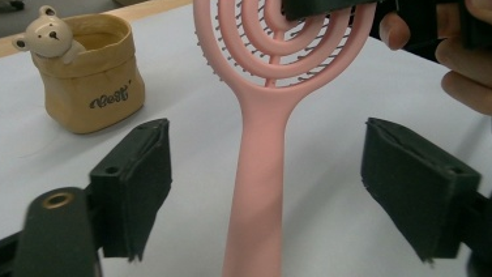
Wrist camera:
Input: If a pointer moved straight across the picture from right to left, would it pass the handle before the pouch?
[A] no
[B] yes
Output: [B]
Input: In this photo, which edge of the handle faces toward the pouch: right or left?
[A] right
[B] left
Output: [B]
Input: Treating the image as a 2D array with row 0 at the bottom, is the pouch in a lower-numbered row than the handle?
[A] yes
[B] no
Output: [B]
